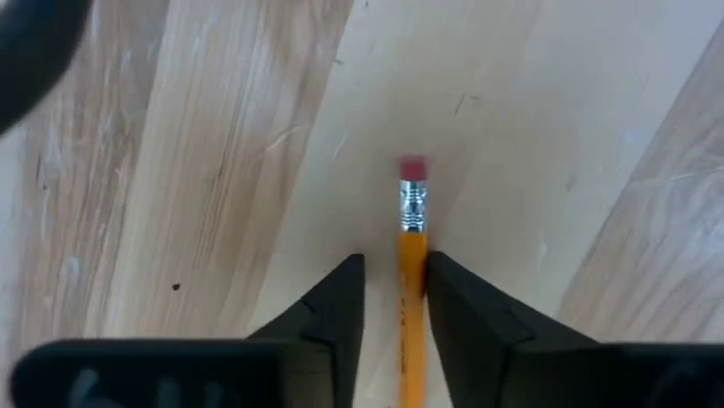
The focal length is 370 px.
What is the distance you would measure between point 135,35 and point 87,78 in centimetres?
1.7

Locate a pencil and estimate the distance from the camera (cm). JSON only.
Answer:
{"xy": [412, 296], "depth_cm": 10.3}

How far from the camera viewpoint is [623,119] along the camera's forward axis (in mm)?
92

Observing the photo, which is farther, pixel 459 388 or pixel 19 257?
pixel 19 257

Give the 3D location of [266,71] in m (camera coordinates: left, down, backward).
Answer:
(0.024, -0.033, -0.090)

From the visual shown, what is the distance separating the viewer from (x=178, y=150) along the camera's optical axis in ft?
0.32

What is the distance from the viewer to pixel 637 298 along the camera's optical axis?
108 mm

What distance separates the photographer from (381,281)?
0.11 metres

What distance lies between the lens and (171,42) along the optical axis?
0.290 feet

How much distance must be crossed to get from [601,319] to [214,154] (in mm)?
122

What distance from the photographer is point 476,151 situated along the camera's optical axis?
95 mm

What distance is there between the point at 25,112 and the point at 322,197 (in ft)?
0.26

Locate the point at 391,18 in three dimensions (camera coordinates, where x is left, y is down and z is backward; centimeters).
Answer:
(-0.6, -4.5, -8.6)

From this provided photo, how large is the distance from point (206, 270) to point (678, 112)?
0.13 meters

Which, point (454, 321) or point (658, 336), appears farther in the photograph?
point (658, 336)

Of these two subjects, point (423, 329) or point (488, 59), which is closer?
point (488, 59)

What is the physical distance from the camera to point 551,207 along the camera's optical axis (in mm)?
100

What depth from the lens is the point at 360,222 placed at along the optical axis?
0.10m
